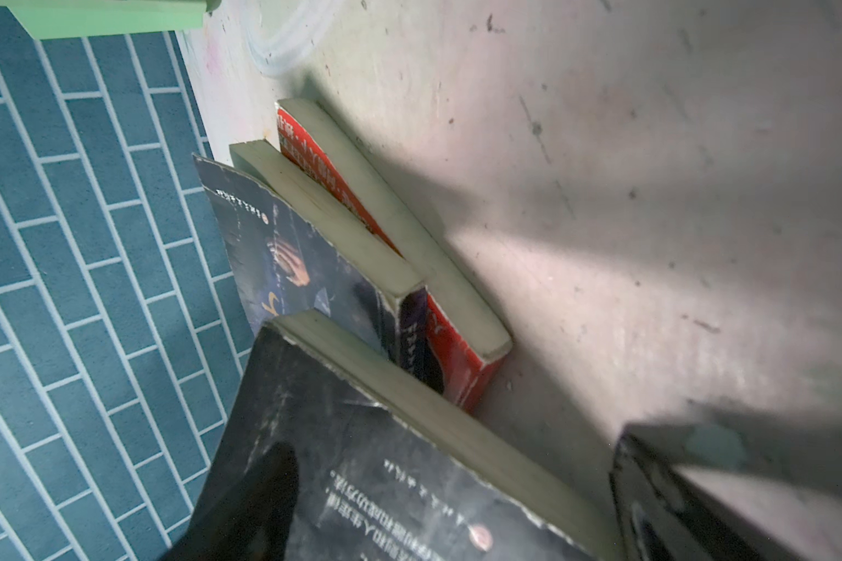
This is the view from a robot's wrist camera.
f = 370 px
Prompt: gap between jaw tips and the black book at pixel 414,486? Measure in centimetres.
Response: 1.0 centimetres away.

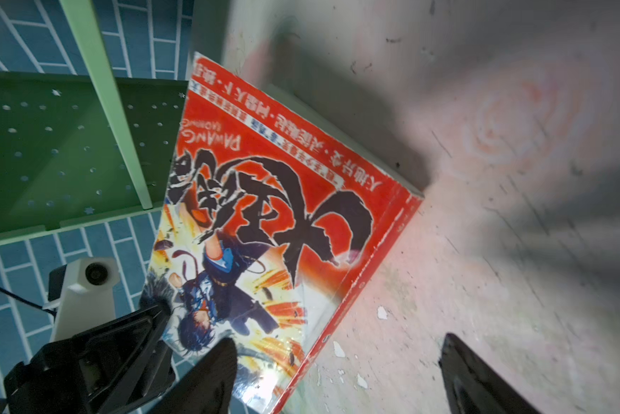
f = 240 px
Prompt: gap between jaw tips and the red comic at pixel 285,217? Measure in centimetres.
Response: 6.7 centimetres away.

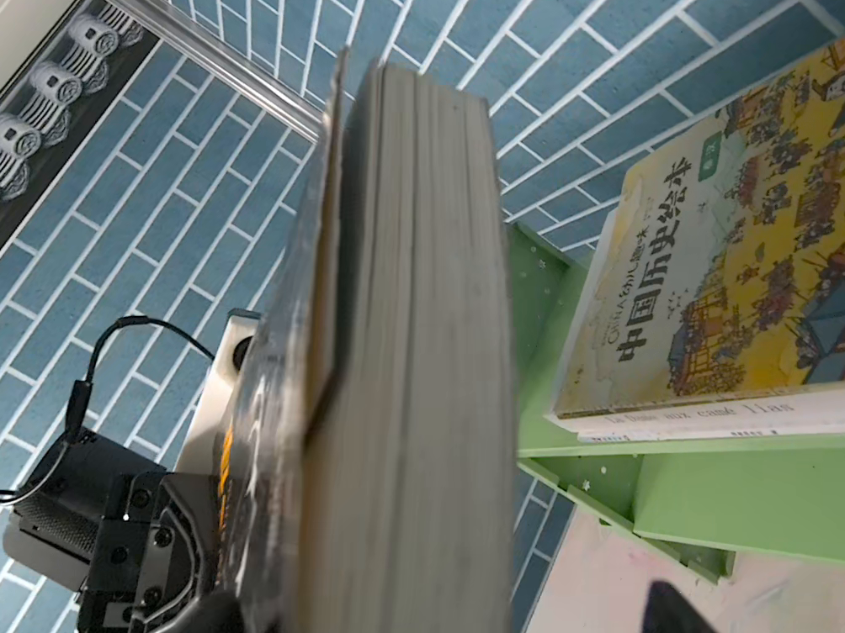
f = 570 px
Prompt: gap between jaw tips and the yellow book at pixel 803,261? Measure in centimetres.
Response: 23.4 centimetres away.

